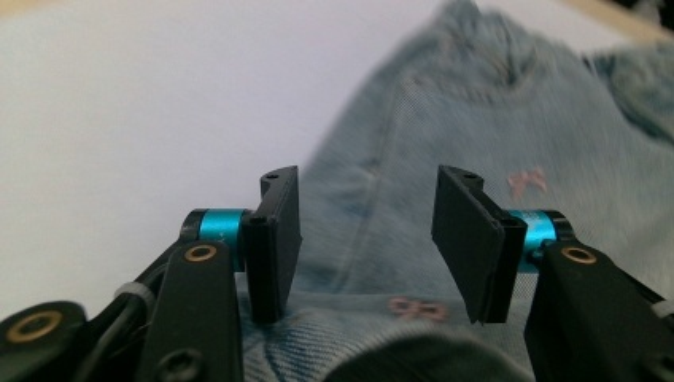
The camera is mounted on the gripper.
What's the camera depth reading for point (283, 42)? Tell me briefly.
The camera is 8.8 inches from point (283, 42).

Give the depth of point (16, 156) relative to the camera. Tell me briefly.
Around 5.9 inches.

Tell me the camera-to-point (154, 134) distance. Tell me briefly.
Point (154, 134) sits about 6.6 inches away.

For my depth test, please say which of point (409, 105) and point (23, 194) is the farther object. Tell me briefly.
Point (409, 105) is the more distant one.

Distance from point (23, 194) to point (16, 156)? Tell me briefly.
0.8 inches

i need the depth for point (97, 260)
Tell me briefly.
It's about 5.2 inches away.

